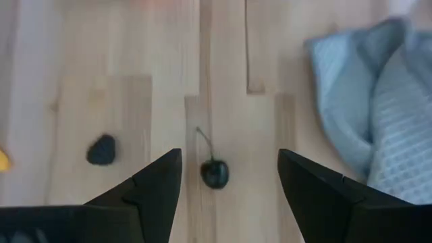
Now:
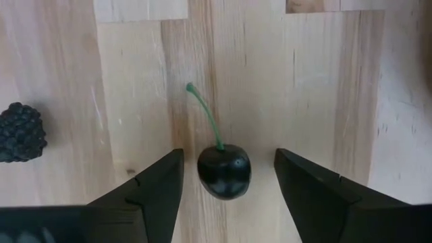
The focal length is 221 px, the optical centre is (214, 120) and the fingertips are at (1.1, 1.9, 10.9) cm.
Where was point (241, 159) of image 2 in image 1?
[224, 166]
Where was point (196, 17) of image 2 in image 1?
[202, 95]
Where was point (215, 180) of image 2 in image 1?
[210, 175]
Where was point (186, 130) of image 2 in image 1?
[194, 153]
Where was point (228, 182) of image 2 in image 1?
[217, 177]
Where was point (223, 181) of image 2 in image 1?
[214, 176]
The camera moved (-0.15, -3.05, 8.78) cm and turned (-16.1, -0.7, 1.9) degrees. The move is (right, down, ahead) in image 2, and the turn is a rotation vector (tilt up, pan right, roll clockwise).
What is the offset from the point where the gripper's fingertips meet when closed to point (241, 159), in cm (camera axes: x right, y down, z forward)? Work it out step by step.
Match in image 1: (224, 166)
Lens distortion: small
Corrected for the turn = (224, 166) rotated by (16.1, 0.7, -1.9) degrees = (227, 103)
Parallax in y = 103 - 159 = -56 px
Pixels from centre = 103 - 120 = -17 px
Depth = (focal length * move down - pixels from centre * move ahead) / parallax = (221 * (-3.05) - (-17) * 8.78) / (-56) = (-674.05 - (-149.26)) / (-56) = -524.79 / (-56) = 9.4 cm
Right of the camera = (x - centre x) * depth / focal length = (241 - 214) * 9.4 / 221 = 1.1 cm
Down from the camera = (y - centre y) * depth / focal length = (159 - 120) * 9.4 / 221 = 1.7 cm
Offset = (right, down, depth) - fingertips = (1.1, 1.7, 9.4) - (1.1, 1.9, 10.9) = (0.0, -0.2, -1.5) cm
Would the fingertips close on that exact spot? yes
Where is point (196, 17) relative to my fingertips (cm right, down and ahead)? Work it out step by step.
Match in image 1: (202, 95)
Lens distortion: small
Corrected for the turn = (202, 95) rotated by (16.1, 0.7, -1.9) degrees = (202, 29)
Parallax in y = 29 - 17 = 12 px
Pixels from centre = 29 - 120 = -91 px
Depth = (focal length * move down - pixels from centre * move ahead) / parallax = (221 * (-3.05) - (-91) * 8.78) / 12 = (-674.05 - (-798.98)) / 12 = 124.93 / 12 = 10.4 cm
Right of the camera = (x - centre x) * depth / focal length = (196 - 214) * 10.4 / 221 = -0.8 cm
Down from the camera = (y - centre y) * depth / focal length = (17 - 120) * 10.4 / 221 = -4.8 cm
Offset = (right, down, depth) - fingertips = (-0.8, -4.8, 10.4) - (1.1, 1.9, 10.9) = (-1.9, -6.7, -0.5) cm
Would the fingertips close on that exact spot? no
